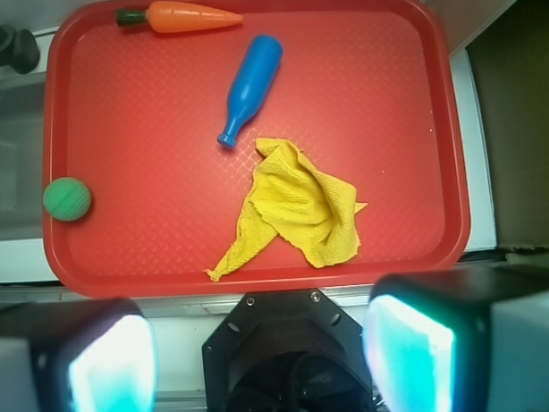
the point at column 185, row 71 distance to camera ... 29.8 cm
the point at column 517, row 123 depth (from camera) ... 28.1 cm
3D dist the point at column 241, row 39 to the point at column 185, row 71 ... 6.7 cm
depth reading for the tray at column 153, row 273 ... 28.0 cm
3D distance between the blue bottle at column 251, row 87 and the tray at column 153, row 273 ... 20.2 cm
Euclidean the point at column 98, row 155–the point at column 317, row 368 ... 27.9 cm
